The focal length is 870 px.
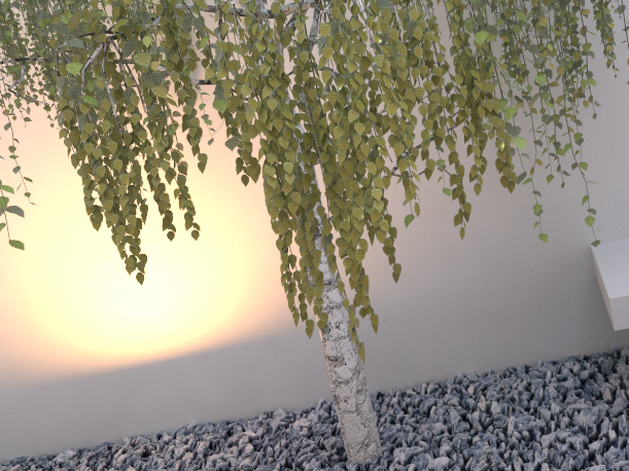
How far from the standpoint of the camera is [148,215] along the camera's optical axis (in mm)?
3374

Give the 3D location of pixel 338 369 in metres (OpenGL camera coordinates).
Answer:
(0.08, -0.41, -2.71)

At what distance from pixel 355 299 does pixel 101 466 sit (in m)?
1.98

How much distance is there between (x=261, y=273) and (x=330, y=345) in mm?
698

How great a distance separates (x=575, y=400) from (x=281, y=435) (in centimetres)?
107

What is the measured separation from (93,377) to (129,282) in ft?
1.35

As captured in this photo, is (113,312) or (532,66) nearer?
(532,66)

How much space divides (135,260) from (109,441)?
6.33 feet

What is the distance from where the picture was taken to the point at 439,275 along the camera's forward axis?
318cm

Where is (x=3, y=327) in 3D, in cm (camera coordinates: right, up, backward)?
(-111, -35, -359)

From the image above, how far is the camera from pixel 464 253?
10.3 feet

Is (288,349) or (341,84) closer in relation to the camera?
(341,84)

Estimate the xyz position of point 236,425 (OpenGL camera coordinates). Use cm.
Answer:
(-27, -71, -340)

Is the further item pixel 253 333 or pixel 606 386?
pixel 253 333

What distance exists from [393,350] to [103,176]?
1721 millimetres

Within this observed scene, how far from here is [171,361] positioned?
3.48 metres

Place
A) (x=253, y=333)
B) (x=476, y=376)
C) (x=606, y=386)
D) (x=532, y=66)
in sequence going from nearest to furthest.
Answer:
(x=606, y=386) < (x=532, y=66) < (x=476, y=376) < (x=253, y=333)

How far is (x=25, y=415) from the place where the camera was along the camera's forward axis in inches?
144

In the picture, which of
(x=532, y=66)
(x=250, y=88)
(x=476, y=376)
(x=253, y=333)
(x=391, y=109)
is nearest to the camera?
(x=391, y=109)

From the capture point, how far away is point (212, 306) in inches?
134

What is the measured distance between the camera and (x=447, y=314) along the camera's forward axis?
321cm

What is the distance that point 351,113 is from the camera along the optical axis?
1.45m

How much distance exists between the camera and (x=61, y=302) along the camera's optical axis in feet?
11.6
